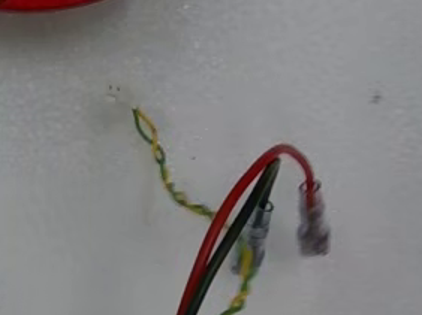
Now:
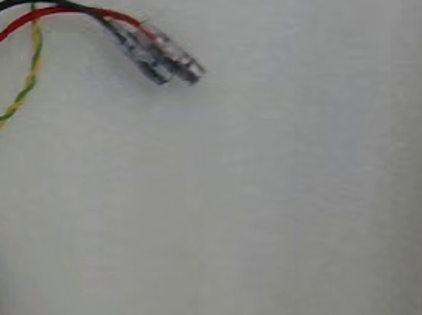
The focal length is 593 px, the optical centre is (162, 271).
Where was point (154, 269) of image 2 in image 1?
out of view
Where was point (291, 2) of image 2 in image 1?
[368, 212]
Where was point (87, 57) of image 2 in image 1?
[148, 236]
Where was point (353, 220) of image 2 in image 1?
out of view
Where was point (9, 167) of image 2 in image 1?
out of view
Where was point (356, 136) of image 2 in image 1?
out of view
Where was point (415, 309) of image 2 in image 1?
out of view
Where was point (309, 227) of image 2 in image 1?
out of view
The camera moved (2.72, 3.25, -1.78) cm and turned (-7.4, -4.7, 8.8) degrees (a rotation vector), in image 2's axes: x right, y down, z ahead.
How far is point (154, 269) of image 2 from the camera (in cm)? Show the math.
Match in image 1: out of view, so can't triangulate
Depth by eye ≈ 19.1 cm
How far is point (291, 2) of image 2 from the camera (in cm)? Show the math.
Match in image 1: (368, 212)
Lens distortion: small
With the camera's turn undone = (368, 212) rotated by (7.4, 4.7, -8.8) degrees = (412, 93)
Shift in x = 412 - 291 = 121 px
Pixels from centre = 412 - 162 = 250 px
Depth = (focal length × move right - pixels from centre × move ahead) / shift = (593 × 2.72 - 250 × (-1.78)) / 121 = (1612.96 - (-445)) / 121 = 2057.96 / 121 = 17.0 cm
